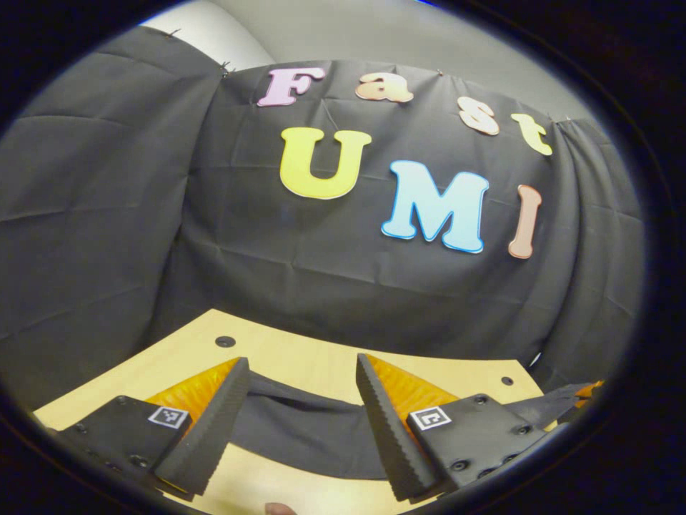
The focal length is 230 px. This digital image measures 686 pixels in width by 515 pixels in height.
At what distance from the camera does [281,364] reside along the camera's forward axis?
540mm

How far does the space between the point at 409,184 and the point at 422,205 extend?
9.8 centimetres

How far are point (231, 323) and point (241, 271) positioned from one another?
318mm

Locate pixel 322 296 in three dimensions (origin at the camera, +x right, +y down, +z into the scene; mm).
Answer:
(-77, 173, 878)

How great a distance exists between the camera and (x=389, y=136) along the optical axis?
0.757 m

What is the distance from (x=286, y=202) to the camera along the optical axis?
850 millimetres

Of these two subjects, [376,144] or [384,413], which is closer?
[384,413]

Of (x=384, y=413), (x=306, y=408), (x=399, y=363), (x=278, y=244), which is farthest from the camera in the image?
(x=278, y=244)

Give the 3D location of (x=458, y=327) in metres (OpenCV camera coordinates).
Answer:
(0.510, 0.332, 0.857)

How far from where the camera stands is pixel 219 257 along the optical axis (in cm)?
92.6

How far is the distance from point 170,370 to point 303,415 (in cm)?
33.6

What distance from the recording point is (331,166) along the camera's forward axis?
0.813m

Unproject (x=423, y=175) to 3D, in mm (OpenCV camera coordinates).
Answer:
(306, -337, 760)

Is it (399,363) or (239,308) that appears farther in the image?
(239,308)

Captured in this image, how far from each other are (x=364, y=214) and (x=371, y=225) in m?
0.054

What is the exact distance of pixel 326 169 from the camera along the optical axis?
819 millimetres

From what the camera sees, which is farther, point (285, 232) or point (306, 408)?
point (285, 232)

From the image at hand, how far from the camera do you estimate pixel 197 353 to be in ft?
1.530

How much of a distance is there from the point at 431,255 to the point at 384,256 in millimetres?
180

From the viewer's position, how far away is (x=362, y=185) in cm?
80.6

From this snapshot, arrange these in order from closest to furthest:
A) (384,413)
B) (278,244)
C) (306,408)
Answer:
1. (384,413)
2. (306,408)
3. (278,244)

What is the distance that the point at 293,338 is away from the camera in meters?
0.681

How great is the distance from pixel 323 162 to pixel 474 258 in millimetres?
725
